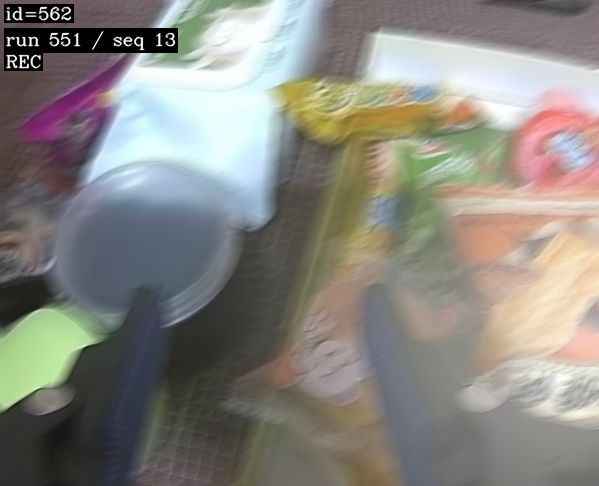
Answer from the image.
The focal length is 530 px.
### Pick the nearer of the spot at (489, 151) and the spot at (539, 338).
the spot at (539, 338)

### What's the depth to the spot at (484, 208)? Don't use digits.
nineteen centimetres

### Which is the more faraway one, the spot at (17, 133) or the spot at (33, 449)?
the spot at (17, 133)

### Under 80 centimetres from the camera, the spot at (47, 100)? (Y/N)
Y

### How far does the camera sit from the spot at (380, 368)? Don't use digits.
ten centimetres

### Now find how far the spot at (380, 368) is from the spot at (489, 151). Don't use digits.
sixteen centimetres

